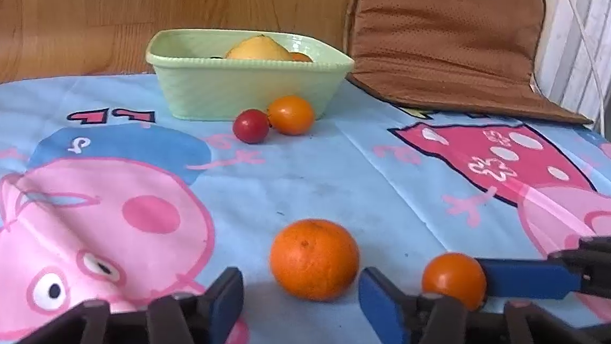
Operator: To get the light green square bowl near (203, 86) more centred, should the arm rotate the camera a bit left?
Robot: yes
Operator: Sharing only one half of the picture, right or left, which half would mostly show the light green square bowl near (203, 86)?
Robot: left
